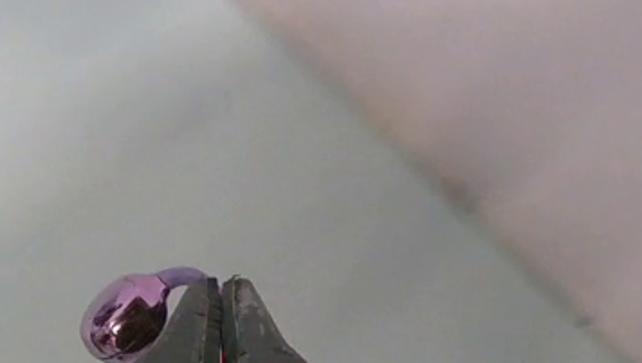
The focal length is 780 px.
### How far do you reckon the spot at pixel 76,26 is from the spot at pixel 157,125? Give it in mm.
~98 millimetres

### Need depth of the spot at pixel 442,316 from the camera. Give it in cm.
~55.5 centimetres

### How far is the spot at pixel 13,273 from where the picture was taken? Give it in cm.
~42.1 centimetres

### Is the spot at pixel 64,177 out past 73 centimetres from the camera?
no

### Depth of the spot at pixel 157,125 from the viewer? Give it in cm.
~53.0 centimetres

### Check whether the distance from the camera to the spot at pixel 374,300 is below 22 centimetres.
no

